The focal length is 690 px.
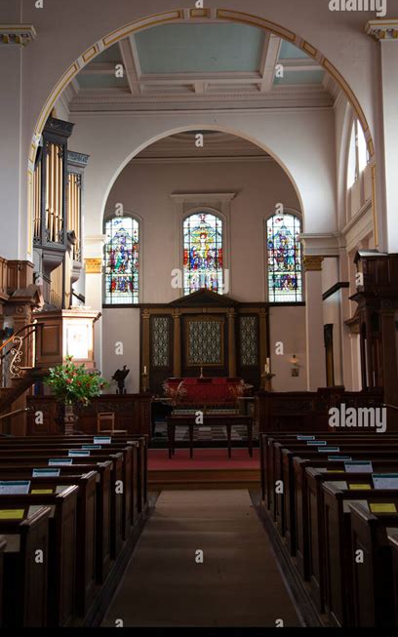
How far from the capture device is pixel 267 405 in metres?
11.2

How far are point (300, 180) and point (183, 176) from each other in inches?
267

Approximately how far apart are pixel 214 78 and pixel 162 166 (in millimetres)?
6578

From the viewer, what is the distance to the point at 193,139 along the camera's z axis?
21.8 meters

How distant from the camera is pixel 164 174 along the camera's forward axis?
2277 centimetres

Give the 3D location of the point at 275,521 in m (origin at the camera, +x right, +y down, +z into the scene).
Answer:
(0.71, 1.89, 6.46)

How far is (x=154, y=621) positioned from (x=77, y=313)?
887 centimetres

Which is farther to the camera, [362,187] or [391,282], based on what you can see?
[362,187]

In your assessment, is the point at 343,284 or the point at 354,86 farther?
the point at 343,284

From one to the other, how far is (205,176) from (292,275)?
438 cm

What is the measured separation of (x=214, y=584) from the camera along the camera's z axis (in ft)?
15.5

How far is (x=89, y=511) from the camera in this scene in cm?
417

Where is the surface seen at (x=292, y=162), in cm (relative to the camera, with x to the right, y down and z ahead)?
(230, -386, 1694)

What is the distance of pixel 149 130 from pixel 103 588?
1423 cm

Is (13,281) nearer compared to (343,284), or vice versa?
(13,281)

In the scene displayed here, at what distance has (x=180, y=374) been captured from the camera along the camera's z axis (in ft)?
70.9

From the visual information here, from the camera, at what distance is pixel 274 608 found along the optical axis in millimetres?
4220

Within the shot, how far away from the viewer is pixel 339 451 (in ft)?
17.8

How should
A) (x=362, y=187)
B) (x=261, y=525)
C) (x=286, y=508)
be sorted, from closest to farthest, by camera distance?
1. (x=286, y=508)
2. (x=261, y=525)
3. (x=362, y=187)

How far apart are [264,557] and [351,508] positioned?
253 centimetres

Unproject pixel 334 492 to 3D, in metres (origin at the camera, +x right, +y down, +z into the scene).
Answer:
(0.69, 0.88, 3.51)

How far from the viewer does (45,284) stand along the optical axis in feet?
46.1

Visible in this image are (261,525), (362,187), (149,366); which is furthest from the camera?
(149,366)
